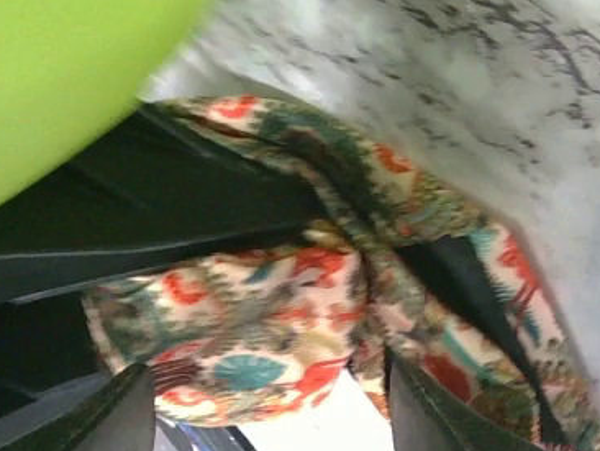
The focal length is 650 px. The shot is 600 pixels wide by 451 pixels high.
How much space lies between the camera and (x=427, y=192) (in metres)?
0.129

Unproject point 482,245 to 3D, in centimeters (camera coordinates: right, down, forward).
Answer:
(3.5, 0.4, 12.4)

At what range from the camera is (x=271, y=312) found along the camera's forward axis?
0.457ft

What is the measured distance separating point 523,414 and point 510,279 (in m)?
0.028

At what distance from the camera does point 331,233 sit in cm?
14.4

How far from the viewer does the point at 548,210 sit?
11.2cm

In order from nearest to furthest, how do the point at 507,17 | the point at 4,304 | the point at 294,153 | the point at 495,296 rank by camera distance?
the point at 507,17 → the point at 495,296 → the point at 294,153 → the point at 4,304

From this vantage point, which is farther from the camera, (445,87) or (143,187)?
(143,187)

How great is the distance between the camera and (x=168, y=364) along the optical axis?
143 millimetres

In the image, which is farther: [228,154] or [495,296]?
[228,154]

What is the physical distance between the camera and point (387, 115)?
0.132 m

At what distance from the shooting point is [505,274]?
0.122 m

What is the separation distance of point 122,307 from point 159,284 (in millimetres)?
12

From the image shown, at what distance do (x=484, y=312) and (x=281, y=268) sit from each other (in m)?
0.043

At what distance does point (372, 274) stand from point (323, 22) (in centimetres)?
5.3

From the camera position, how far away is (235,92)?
172mm

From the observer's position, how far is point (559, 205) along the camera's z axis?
11.0cm

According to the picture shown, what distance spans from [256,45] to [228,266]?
0.180 ft

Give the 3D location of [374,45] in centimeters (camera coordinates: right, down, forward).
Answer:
(1.4, -3.4, 12.6)

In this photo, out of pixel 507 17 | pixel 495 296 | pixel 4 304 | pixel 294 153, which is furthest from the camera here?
pixel 4 304

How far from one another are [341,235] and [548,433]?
0.060m

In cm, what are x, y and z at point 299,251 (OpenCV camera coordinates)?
(0.0, 0.6, 14.1)

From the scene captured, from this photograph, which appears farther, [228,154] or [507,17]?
[228,154]
